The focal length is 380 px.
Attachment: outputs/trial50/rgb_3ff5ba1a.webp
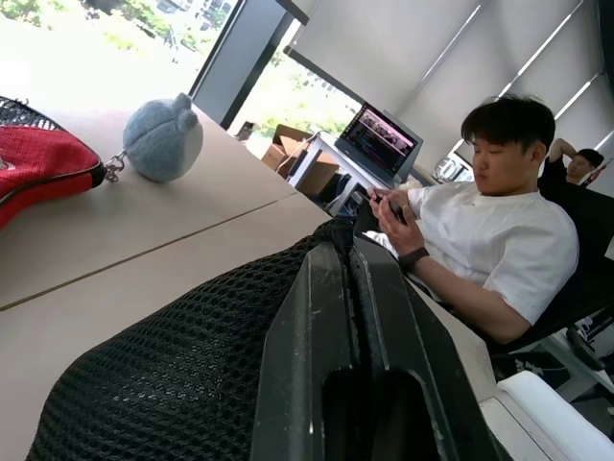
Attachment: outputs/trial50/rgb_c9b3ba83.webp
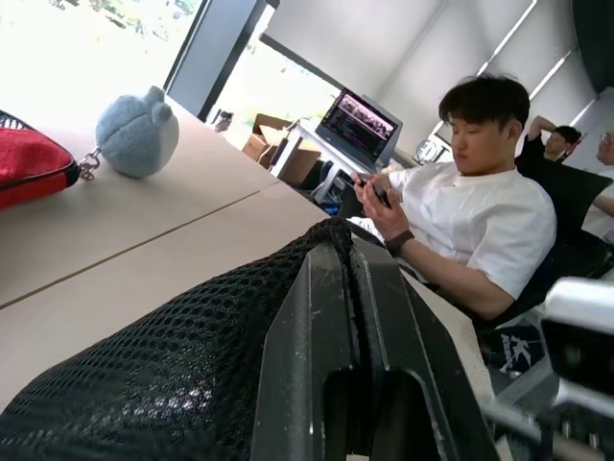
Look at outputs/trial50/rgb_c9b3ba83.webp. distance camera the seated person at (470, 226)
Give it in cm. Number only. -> 89
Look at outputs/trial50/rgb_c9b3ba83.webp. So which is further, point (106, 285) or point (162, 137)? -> point (162, 137)
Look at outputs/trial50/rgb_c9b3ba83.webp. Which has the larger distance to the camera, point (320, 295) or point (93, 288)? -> point (93, 288)
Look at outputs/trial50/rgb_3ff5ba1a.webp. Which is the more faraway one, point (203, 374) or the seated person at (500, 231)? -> seated person at (500, 231)
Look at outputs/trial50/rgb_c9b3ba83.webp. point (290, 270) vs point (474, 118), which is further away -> point (474, 118)
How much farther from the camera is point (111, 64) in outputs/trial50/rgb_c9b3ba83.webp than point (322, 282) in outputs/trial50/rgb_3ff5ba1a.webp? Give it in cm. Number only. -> 56
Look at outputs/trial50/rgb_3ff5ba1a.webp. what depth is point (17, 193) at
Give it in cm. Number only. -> 23
